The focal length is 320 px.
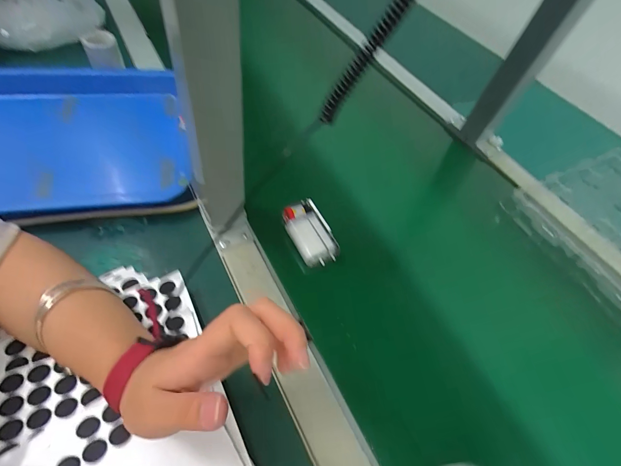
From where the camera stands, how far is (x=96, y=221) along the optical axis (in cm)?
35.7

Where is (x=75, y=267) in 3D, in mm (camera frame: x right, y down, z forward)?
(-203, 29, 280)

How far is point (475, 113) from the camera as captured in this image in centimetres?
53.4

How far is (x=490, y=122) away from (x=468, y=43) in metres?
0.14

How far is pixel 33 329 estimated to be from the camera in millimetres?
245

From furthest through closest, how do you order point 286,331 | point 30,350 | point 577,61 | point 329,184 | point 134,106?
point 577,61, point 134,106, point 329,184, point 30,350, point 286,331

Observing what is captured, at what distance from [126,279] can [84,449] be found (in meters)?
0.14

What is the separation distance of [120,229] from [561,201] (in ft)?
1.96

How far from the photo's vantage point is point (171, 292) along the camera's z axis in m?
0.30

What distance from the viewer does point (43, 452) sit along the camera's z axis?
8.62 inches

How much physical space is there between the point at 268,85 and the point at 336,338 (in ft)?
1.84

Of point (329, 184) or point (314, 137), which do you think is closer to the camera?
point (314, 137)

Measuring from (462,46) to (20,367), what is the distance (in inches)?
23.07

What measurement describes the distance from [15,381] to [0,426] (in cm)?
2.9

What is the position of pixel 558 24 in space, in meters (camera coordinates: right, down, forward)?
(0.308, -0.259, 0.404)

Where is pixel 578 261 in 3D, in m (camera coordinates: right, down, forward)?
(0.352, 0.037, 0.425)

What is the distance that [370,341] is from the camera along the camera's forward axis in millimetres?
677

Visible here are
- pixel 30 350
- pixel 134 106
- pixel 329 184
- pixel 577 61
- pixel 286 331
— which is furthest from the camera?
pixel 577 61

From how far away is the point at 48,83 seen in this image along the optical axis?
482 mm

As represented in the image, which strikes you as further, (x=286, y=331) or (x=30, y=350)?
(x=30, y=350)

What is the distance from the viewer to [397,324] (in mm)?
665

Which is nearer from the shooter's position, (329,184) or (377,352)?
(329,184)

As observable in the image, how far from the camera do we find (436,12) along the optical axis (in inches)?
13.30
